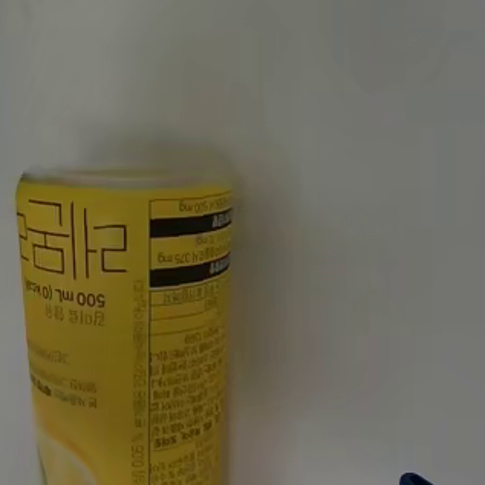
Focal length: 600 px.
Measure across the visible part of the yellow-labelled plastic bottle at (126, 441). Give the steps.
Real span ≈ 5.9 cm
Opposite edges: (37, 441), (222, 441)
Span in the image = 222 − 37 = 185 px
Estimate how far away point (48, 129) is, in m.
0.234
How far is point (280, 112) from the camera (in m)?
0.178
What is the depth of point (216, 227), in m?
0.164
